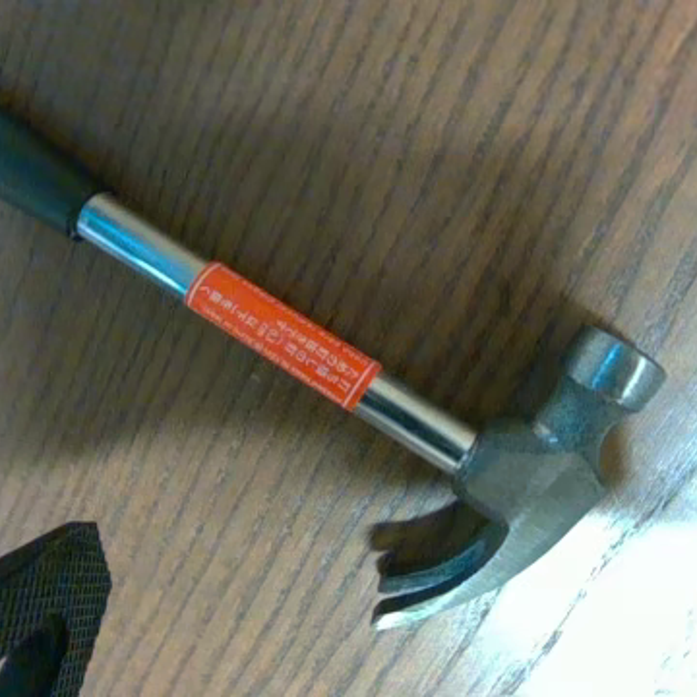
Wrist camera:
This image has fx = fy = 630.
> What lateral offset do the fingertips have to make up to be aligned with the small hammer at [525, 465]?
right by 0.021 m
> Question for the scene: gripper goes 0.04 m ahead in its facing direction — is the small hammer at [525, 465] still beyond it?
no
